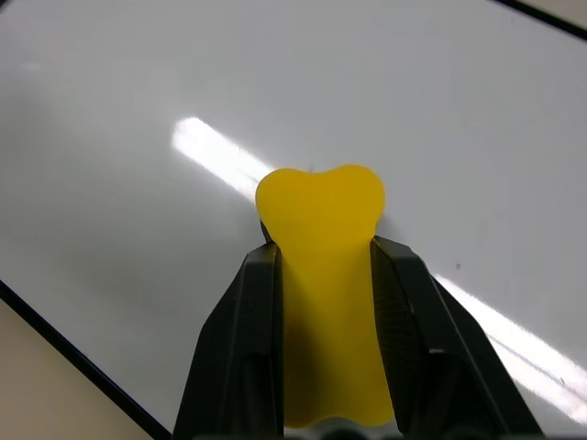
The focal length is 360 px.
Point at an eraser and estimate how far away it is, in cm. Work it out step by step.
Position in the image: (320, 197)
Endpoints: (318, 172), (329, 417)
Span in the image = √((329 − 318)² + (417 − 172)²) = 245 px
True span ≈ 6.4 cm
Depth = focal length × true span / span in the image = 360 × 6.4 / 245 = 9.4 cm
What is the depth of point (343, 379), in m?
0.090
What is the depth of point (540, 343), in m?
0.119
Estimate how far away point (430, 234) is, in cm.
12.9
